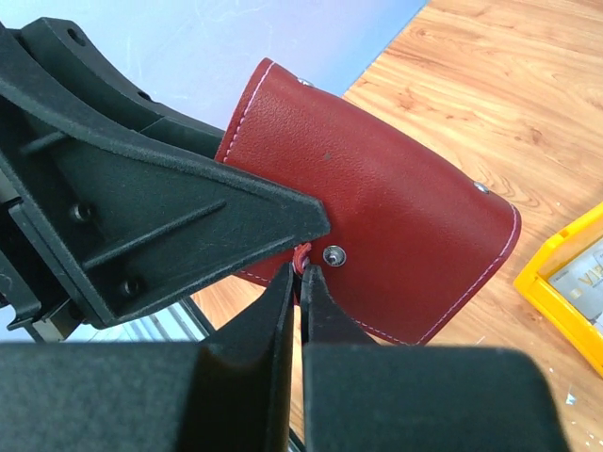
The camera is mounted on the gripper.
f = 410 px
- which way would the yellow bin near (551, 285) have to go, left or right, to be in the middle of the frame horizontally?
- Left.
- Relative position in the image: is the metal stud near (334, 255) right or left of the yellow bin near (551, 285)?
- Left.
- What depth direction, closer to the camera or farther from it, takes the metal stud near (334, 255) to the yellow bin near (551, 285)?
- Farther.
